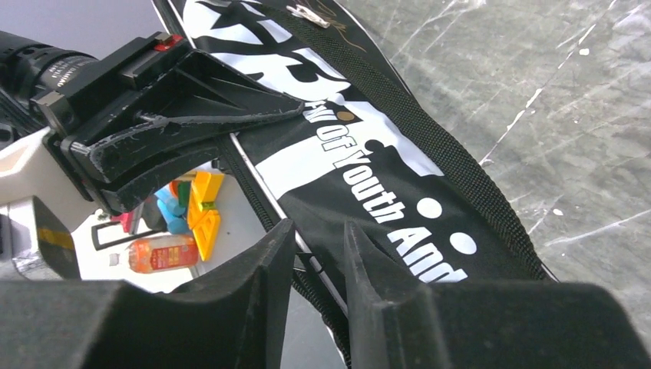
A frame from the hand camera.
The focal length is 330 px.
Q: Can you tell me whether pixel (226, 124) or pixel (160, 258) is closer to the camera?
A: pixel (226, 124)
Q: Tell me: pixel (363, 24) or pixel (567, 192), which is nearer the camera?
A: pixel (567, 192)
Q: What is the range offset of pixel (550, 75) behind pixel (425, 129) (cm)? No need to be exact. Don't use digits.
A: eleven centimetres
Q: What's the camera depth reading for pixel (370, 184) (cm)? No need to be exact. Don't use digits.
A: seventeen centimetres
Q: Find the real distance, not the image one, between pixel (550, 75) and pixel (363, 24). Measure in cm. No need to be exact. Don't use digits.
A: twenty-six centimetres
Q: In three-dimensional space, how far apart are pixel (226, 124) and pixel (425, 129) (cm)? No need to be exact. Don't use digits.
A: twelve centimetres
